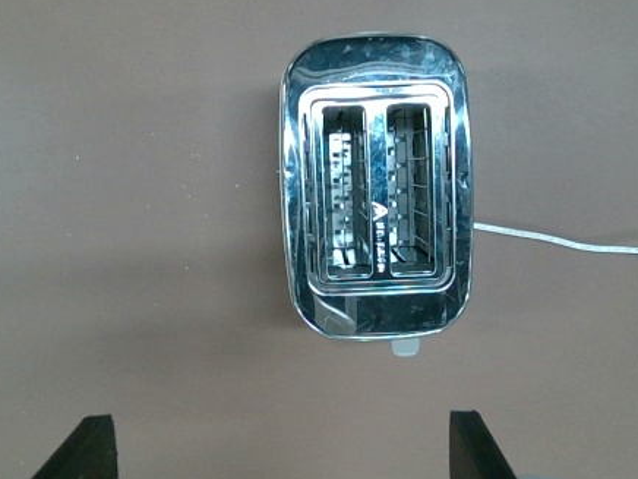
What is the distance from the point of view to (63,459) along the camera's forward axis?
0.13 m

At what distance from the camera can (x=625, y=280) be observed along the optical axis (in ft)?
2.11

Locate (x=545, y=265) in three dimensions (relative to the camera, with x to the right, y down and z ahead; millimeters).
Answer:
(257, 30, 643)

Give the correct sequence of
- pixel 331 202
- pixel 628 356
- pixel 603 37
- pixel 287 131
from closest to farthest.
pixel 287 131 → pixel 331 202 → pixel 603 37 → pixel 628 356

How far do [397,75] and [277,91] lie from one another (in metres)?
0.22

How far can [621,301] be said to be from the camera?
0.65 m

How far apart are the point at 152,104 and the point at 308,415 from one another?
39.7 cm

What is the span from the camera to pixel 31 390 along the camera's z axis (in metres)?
0.67

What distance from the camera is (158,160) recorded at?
0.63m

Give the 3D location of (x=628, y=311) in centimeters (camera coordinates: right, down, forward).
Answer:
(35.6, 8.2, 64.9)

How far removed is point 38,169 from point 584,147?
613 mm

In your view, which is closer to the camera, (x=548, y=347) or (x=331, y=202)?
(x=331, y=202)

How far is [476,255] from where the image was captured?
2.107 feet

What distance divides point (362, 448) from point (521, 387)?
0.20 m

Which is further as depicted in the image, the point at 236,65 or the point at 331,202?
the point at 236,65

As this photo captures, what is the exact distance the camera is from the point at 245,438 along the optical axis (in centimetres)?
67.5

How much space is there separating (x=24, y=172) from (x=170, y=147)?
0.17 m

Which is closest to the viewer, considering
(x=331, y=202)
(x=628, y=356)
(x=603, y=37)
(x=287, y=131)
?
(x=287, y=131)

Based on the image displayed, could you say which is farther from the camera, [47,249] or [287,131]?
[47,249]

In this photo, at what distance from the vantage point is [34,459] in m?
0.68

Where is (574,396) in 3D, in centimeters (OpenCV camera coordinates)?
(29.8, 18.3, 66.3)

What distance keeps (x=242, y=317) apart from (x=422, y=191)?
0.27 metres

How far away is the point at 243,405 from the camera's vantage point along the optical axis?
2.196 ft
